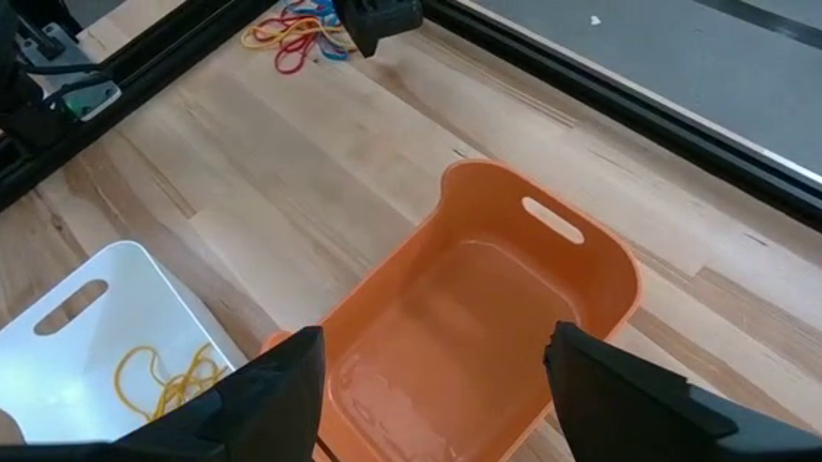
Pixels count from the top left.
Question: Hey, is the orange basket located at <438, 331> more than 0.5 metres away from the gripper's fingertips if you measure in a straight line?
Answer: No.

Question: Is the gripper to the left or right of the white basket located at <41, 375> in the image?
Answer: Right.

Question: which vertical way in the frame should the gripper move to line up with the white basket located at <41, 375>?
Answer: Down.

